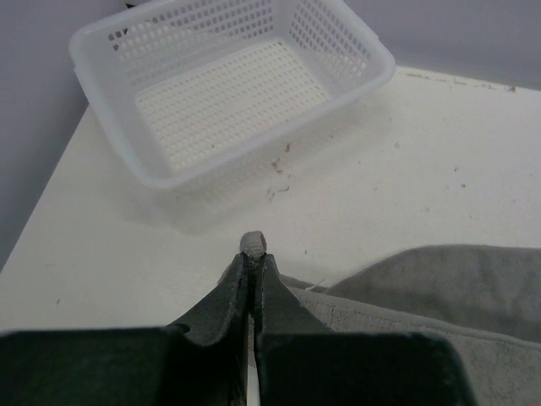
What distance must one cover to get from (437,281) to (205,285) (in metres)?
0.29

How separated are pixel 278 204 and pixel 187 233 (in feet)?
0.41

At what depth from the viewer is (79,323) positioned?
372mm

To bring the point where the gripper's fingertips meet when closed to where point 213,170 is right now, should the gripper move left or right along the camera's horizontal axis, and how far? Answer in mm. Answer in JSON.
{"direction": "left", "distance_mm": 57}

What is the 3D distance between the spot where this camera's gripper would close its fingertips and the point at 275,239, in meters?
0.27

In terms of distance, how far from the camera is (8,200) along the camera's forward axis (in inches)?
16.34

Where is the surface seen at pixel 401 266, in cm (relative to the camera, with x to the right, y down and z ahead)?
(15.9, 7.7, 41.4)

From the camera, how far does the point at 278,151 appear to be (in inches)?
18.60

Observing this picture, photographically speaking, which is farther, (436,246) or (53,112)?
(53,112)

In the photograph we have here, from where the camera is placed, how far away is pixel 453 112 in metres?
0.52

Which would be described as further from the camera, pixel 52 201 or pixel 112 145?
pixel 52 201

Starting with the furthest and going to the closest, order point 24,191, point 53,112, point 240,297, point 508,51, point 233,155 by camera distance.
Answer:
point 508,51 > point 53,112 > point 24,191 > point 233,155 > point 240,297

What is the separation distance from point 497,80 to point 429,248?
1.104 ft

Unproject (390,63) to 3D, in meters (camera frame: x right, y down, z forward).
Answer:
(0.143, -0.177, 0.406)

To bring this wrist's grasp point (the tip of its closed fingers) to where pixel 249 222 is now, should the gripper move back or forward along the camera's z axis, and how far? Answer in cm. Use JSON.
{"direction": "forward", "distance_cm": 28.1}

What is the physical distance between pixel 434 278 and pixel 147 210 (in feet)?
1.23

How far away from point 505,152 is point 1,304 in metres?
0.70

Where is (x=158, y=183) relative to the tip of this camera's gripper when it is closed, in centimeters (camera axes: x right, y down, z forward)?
(-11.0, -4.6, 18.3)

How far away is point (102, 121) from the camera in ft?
1.17

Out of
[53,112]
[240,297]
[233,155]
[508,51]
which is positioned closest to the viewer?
[240,297]

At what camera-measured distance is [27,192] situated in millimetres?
432

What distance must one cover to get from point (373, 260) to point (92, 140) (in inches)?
16.60

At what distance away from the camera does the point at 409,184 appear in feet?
1.51

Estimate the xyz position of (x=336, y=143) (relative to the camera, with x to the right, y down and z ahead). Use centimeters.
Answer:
(8.9, -9.1, 48.3)

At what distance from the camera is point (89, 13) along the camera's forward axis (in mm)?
507

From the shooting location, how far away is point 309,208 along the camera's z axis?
440 mm
